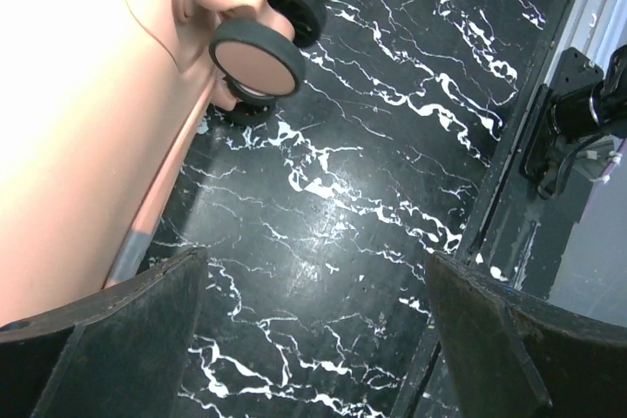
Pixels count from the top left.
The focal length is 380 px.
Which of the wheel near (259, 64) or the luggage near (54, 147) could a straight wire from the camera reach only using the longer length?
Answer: the wheel
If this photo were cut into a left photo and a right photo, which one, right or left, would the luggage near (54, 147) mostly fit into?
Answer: left
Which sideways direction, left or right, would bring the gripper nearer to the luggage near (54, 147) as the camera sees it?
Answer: left
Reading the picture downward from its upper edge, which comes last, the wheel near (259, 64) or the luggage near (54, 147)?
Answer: the luggage
